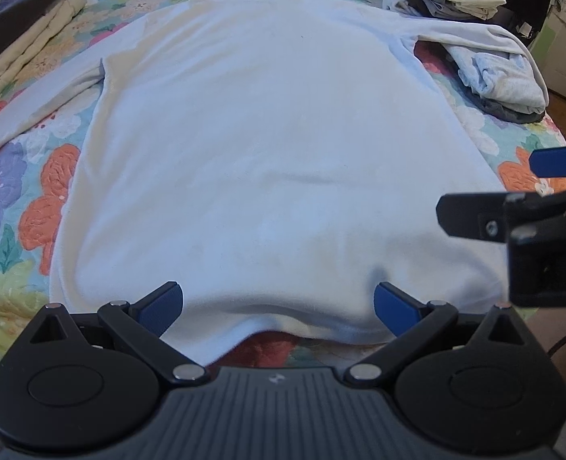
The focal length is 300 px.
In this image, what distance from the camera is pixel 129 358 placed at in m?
0.06

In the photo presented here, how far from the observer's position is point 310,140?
1.020 feet

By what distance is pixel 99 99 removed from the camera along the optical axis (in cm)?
31.2

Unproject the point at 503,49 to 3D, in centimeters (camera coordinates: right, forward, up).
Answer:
(40.5, 35.9, 31.9)

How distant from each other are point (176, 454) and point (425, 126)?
0.40 metres

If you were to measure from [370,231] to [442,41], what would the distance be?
0.40 metres

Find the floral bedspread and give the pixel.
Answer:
[8,208]

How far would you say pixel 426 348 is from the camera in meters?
0.07

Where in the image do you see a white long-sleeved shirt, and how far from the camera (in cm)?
(271, 147), 30.2 cm

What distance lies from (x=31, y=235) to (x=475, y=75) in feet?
2.16

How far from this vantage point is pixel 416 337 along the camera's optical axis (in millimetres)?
76

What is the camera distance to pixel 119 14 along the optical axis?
1.527 feet

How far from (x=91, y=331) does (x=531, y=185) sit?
1.597 feet

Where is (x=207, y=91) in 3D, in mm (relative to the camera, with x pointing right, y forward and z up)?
(-92, 331, 168)

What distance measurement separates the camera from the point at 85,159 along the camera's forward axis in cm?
27.0

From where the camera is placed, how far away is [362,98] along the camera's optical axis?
0.35 metres

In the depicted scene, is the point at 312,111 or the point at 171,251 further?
the point at 312,111

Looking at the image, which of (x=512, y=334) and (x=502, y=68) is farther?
(x=502, y=68)

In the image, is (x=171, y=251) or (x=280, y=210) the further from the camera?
(x=280, y=210)
